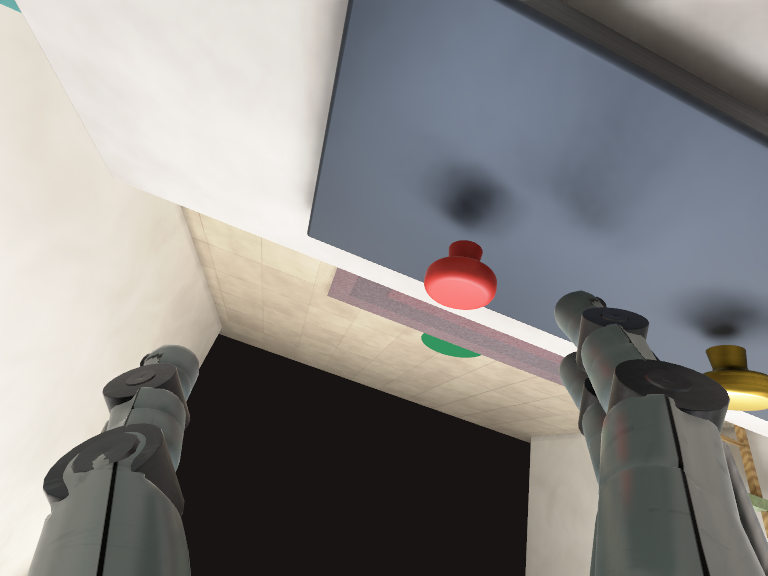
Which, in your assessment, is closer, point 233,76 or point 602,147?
point 602,147

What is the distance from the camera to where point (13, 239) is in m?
1.015

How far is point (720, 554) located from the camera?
3.9cm

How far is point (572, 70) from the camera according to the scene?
0.091 meters

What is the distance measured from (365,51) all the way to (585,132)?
7.0cm

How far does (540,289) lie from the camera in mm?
174

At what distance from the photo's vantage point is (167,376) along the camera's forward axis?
102mm

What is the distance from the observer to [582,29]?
0.088 meters

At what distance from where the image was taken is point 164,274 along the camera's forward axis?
1.971 m

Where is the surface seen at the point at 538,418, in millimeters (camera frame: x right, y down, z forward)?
(1528, 1291, 3402)

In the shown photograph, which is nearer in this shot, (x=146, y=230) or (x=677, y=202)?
(x=677, y=202)

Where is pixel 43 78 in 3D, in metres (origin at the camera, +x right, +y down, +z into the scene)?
(-0.915, -0.563, 0.924)

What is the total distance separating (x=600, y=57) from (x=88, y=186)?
5.225 ft

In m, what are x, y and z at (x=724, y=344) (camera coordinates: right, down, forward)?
(0.171, 0.028, 0.173)

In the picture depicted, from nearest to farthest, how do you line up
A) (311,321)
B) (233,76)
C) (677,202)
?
1. (677,202)
2. (233,76)
3. (311,321)

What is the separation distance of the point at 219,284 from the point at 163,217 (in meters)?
0.967

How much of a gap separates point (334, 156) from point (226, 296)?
9.710 ft

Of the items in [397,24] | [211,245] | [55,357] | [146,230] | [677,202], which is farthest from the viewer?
[211,245]

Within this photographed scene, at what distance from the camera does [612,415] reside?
0.213 ft

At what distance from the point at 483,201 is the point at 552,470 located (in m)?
4.307

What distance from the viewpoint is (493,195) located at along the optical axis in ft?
0.435

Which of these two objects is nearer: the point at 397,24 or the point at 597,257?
the point at 397,24

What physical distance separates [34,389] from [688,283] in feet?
6.346
